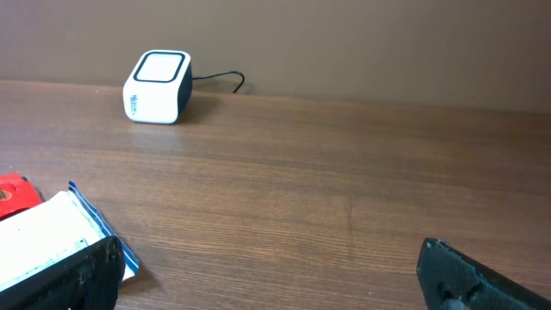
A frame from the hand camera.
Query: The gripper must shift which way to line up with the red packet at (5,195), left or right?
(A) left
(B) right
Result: A
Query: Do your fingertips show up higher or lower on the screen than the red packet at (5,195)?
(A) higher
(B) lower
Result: B
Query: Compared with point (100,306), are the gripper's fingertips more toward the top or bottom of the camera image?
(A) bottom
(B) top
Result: B
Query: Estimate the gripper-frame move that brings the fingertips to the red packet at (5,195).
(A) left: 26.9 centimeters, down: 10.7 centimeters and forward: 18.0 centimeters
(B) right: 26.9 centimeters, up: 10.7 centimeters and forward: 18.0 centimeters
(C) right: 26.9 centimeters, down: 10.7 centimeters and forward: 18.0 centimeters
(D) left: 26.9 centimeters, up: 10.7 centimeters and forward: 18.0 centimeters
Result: A
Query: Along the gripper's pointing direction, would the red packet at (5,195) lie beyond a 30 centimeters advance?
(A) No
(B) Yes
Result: A
